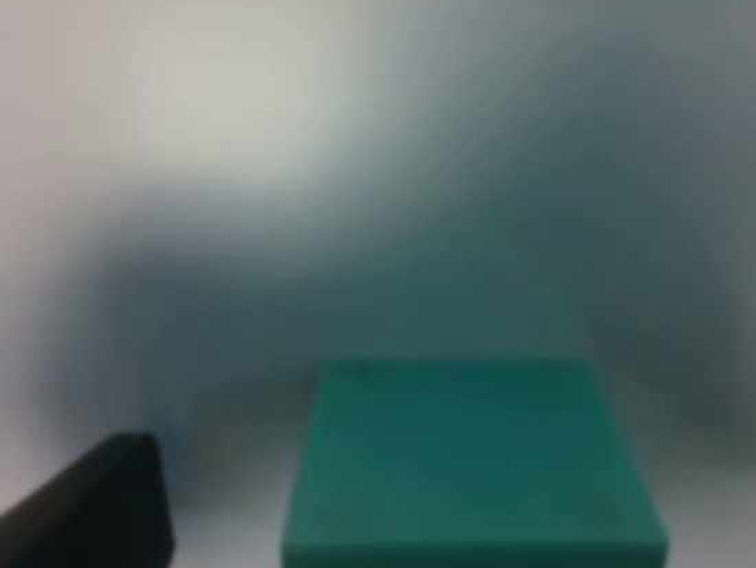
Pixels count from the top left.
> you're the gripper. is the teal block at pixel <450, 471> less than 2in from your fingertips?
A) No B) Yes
B
